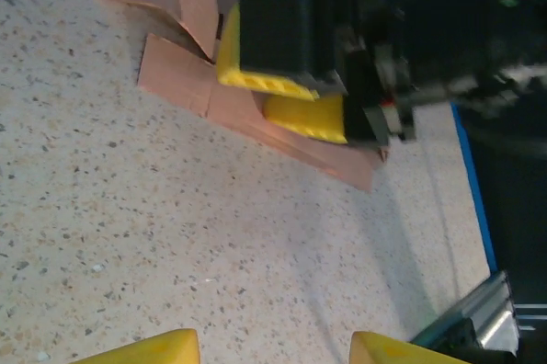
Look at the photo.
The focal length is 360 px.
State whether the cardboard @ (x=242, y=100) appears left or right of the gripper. Left.
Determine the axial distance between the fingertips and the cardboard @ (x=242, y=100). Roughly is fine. 192 mm.
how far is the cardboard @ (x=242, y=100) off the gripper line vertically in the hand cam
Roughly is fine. Up: 33 mm.
